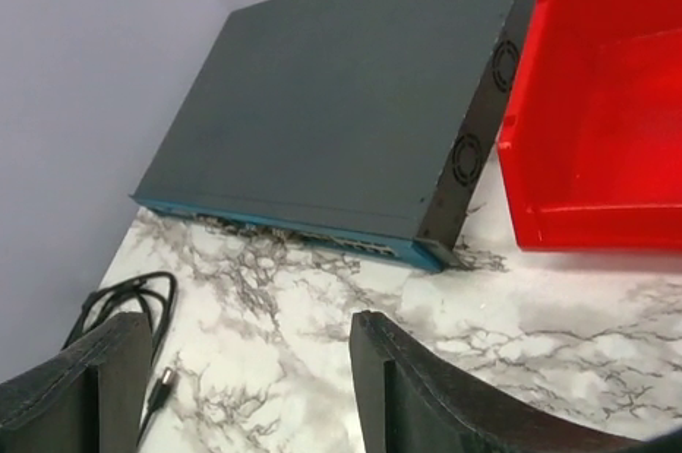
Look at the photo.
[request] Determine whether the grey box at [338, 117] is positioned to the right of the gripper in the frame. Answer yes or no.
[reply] Yes
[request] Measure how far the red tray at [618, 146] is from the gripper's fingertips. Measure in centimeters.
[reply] ~31.2 centimeters
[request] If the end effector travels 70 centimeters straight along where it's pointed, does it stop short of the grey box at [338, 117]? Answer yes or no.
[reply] No
